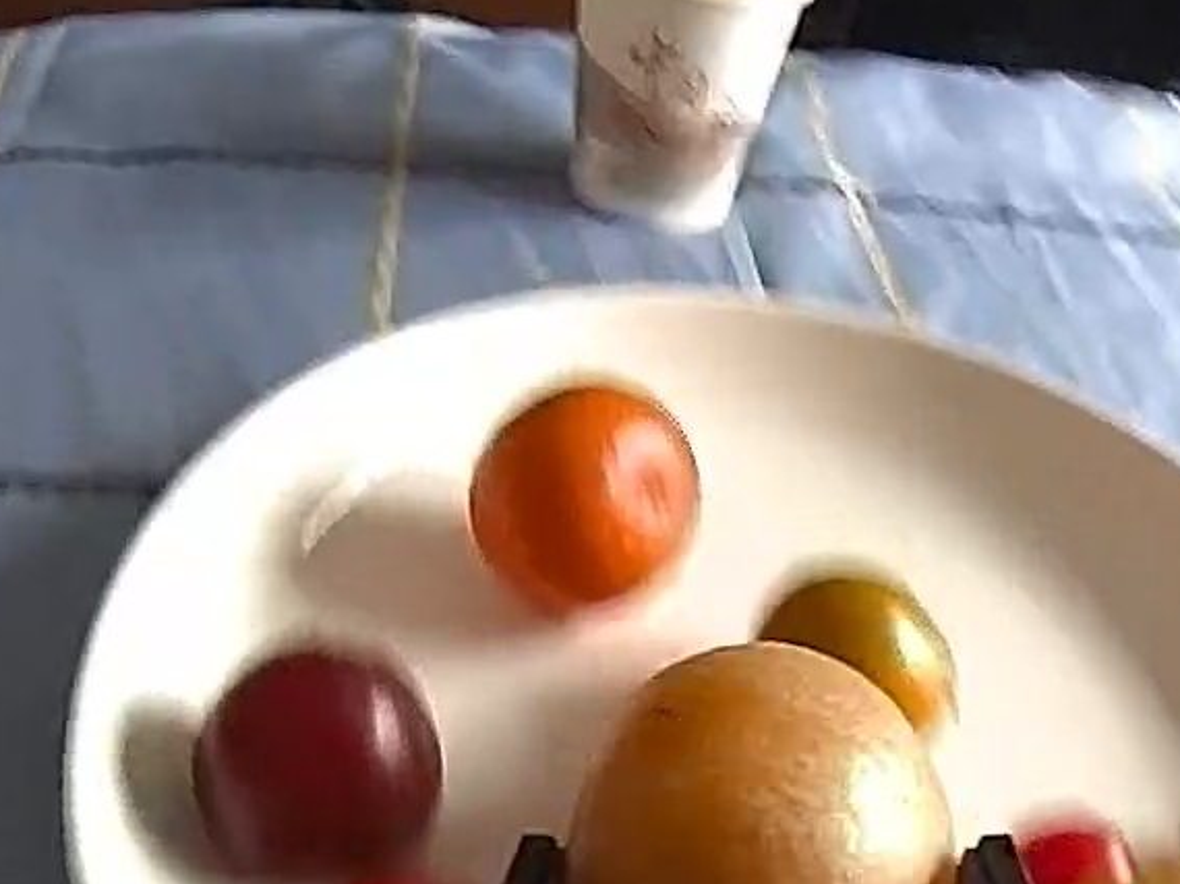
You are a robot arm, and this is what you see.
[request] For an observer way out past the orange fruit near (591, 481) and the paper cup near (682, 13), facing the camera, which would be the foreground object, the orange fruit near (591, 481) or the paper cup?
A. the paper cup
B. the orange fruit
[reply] A.
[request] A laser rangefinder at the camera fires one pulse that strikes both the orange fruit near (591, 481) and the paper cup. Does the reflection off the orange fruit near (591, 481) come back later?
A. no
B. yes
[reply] A.
